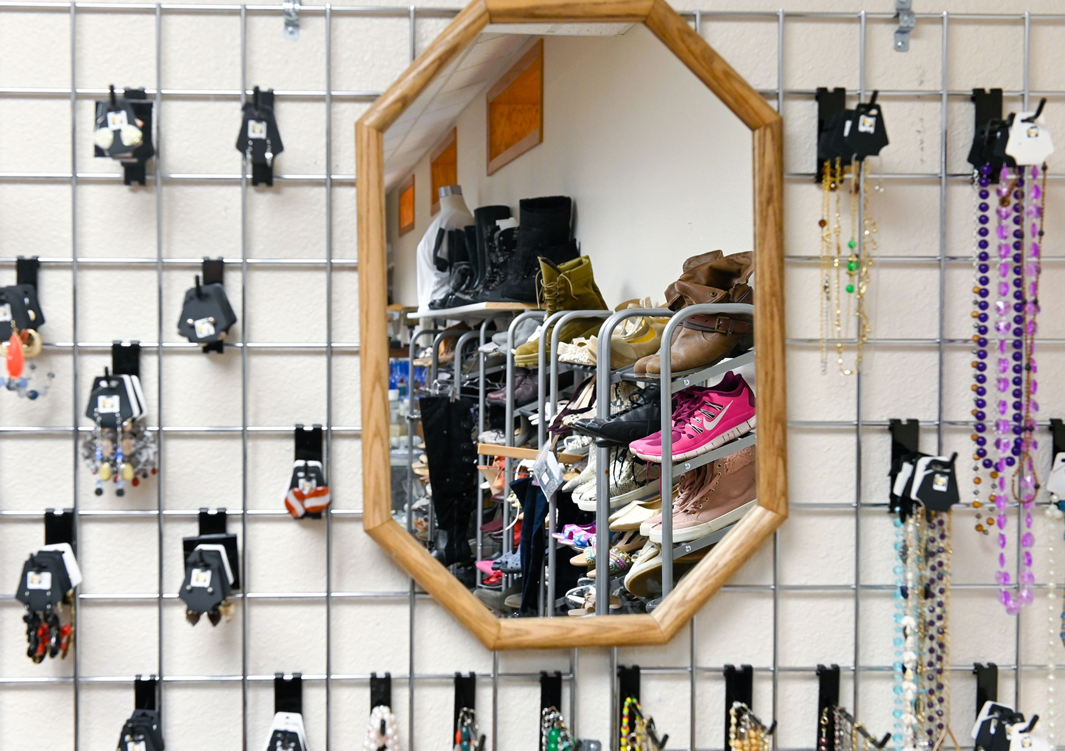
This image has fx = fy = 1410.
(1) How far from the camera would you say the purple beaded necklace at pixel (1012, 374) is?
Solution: About 129.3cm.
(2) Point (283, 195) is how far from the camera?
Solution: About 125.9cm.
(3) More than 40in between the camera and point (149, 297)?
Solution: Yes.
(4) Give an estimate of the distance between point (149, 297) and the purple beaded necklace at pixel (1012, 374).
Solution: About 78.8cm.
